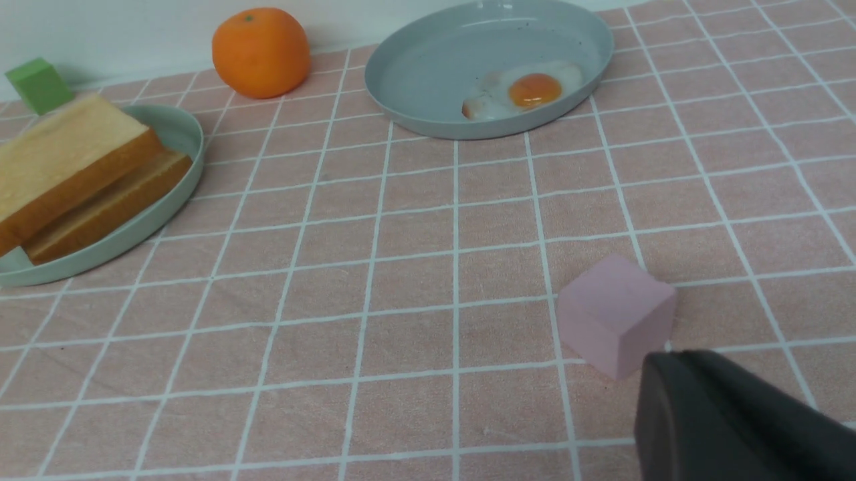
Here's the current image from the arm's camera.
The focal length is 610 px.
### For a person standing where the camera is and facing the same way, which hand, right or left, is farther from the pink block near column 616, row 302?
left

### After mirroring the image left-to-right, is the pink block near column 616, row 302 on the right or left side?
left

